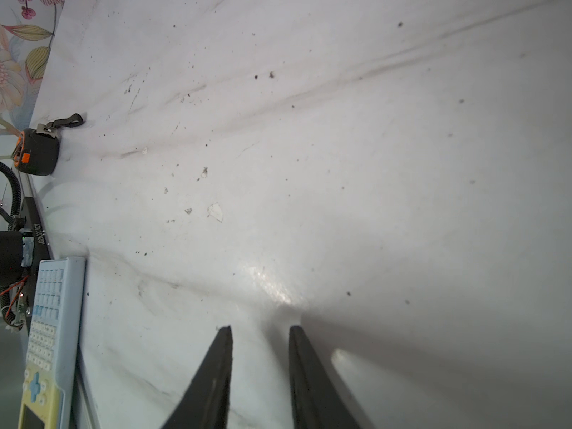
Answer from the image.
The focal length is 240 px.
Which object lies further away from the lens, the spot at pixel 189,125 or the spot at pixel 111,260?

the spot at pixel 111,260

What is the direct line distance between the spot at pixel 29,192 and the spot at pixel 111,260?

0.319m

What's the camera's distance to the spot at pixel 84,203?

0.222m

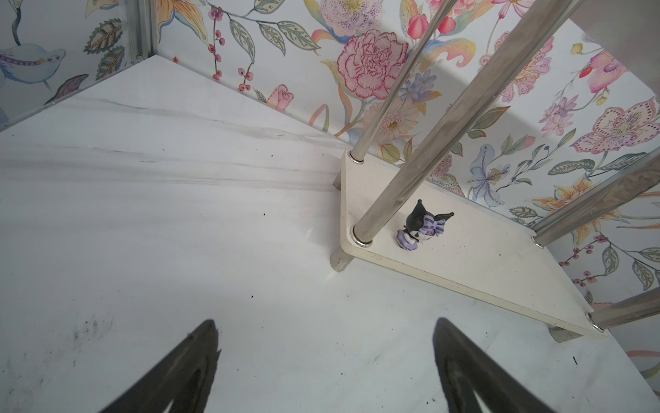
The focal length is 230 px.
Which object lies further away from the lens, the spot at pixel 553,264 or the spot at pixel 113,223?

the spot at pixel 553,264

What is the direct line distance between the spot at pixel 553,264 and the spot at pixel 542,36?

0.528m

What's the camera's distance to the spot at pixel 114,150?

0.283m

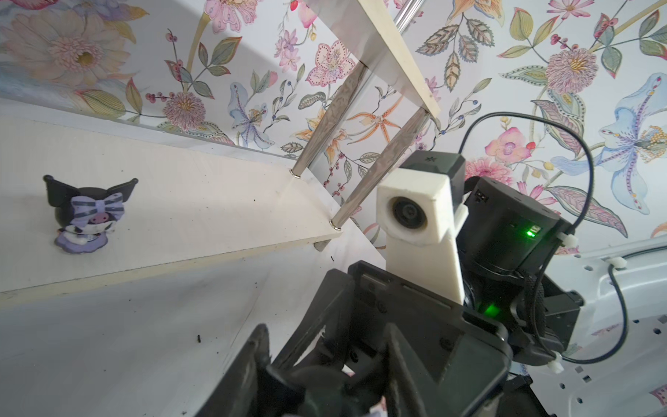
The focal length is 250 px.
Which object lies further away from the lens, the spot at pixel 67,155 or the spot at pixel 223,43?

the spot at pixel 223,43

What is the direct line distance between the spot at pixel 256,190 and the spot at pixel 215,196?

0.088m

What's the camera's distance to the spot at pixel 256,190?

0.434m

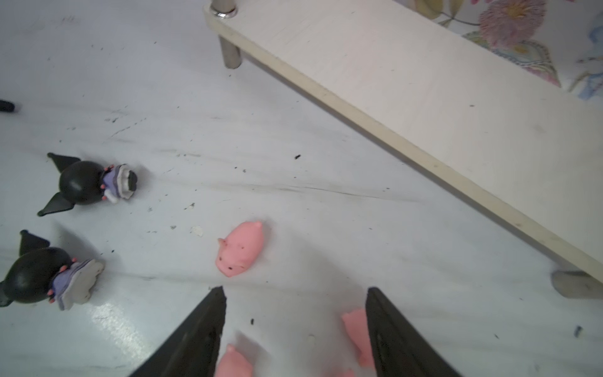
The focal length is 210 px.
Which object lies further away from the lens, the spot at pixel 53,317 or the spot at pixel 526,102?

the spot at pixel 526,102

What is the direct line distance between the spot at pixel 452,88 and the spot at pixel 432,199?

0.117m

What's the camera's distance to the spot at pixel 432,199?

0.247m

